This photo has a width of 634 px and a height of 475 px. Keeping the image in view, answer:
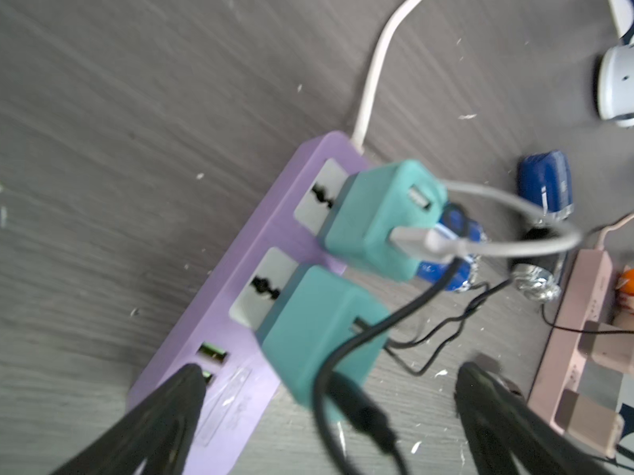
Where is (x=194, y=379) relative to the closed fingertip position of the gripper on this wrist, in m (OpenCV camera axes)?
(-0.046, 0.000, 0.000)

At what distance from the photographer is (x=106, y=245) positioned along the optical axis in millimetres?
116

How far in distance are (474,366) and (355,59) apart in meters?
0.169

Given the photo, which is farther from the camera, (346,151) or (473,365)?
(346,151)

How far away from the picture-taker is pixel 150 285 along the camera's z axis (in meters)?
0.125

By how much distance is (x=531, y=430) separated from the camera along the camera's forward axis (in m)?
0.062

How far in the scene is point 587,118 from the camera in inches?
13.75

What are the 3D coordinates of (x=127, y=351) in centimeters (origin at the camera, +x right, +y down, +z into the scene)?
(-8.5, 4.8, 12.3)

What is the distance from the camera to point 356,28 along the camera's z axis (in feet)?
0.539

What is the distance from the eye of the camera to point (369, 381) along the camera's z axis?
0.195m

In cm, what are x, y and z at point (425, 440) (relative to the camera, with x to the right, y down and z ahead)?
(9.4, 16.3, 23.1)

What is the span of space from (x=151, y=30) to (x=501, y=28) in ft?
0.960

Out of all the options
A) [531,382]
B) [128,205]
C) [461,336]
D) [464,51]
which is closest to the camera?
[128,205]

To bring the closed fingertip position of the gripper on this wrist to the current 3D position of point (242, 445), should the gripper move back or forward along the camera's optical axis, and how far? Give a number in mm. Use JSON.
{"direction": "forward", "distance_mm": 23}

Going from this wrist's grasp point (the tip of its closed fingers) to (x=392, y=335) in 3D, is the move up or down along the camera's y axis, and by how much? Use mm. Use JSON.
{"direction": "down", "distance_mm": 22}

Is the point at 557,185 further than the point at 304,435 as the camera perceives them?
Yes

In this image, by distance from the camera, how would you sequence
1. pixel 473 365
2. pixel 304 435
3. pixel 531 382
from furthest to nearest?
pixel 531 382
pixel 304 435
pixel 473 365

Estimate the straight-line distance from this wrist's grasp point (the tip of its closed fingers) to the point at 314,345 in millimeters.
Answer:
19

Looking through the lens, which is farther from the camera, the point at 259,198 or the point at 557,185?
the point at 557,185

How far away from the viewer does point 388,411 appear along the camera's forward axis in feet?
0.678

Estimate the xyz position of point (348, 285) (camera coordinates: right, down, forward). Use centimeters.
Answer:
(1.1, 1.5, 9.1)

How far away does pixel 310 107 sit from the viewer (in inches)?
6.08

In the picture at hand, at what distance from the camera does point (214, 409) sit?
11.2cm

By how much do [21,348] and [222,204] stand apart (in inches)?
3.58

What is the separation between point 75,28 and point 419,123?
197 mm

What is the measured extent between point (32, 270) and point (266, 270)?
8.8 cm

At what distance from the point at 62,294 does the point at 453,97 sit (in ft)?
0.894
